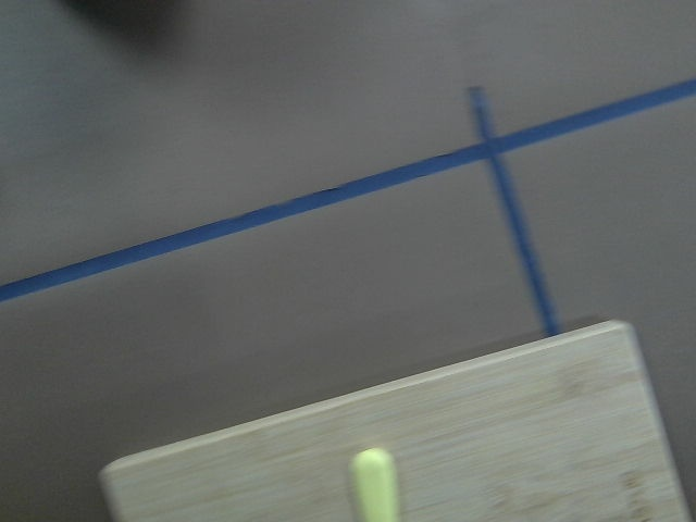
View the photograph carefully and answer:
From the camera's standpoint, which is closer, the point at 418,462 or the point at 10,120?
the point at 418,462

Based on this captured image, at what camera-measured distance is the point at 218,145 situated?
0.993 ft

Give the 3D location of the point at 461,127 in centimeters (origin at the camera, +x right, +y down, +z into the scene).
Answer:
(6.7, -8.1, 30.1)

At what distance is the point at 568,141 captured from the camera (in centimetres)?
30.0

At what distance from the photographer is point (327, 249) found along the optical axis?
0.301 meters

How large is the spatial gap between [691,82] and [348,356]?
26.2cm

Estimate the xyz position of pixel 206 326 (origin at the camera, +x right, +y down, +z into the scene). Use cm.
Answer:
(-8.5, 3.8, 30.3)

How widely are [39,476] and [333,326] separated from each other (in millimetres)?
200

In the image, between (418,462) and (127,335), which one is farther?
(127,335)

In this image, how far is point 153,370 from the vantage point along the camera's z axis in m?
0.304

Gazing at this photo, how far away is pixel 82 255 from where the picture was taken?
30.3 cm

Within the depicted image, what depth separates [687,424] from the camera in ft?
0.978

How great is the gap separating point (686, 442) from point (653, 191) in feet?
0.491

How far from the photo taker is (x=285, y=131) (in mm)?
302

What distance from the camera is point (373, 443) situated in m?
0.284

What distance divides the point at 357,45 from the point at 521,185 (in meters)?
0.129

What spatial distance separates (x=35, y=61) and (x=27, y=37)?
0.015 meters

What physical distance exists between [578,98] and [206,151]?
0.224 m

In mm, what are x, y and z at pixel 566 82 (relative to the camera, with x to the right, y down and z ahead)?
(129, -108, 300)

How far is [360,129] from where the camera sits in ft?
0.990
